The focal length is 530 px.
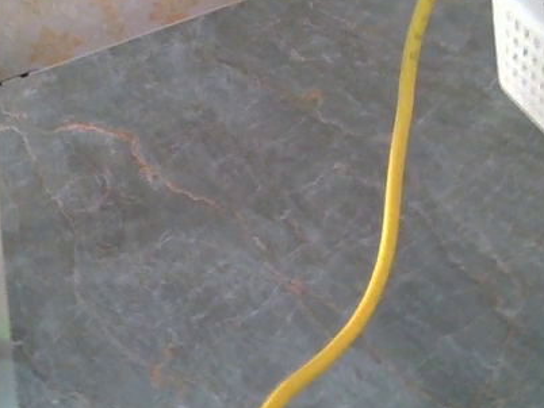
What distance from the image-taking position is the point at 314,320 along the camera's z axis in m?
0.319

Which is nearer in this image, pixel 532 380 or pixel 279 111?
pixel 532 380

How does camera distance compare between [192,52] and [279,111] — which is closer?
[279,111]

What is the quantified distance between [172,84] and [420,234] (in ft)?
0.852

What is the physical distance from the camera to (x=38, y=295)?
0.352m

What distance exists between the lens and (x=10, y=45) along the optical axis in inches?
22.31

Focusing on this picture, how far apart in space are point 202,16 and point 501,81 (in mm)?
290

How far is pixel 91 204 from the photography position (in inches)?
15.72

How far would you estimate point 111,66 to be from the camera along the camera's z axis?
509 mm

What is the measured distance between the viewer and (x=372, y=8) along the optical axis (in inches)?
20.22

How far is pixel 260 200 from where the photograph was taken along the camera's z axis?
1.258ft

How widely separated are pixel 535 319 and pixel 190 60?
358 mm

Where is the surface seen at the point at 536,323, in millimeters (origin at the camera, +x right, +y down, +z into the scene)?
(149, 68, 305)

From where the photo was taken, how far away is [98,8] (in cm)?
57.9

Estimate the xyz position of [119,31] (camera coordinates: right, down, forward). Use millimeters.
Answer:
(-173, -195, 604)

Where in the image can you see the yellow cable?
[390, 234]

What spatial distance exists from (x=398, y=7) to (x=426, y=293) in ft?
0.986

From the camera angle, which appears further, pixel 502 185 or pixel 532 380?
pixel 502 185
